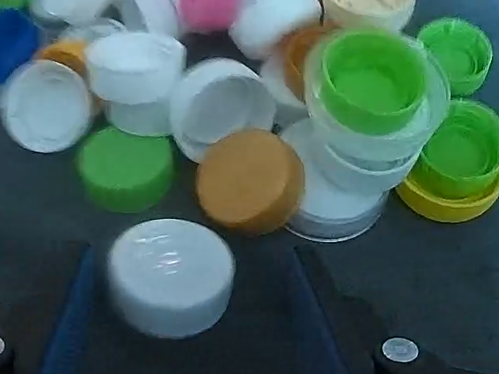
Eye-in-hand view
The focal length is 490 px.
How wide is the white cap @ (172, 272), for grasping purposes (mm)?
30 millimeters

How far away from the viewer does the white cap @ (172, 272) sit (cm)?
11.3 centimeters

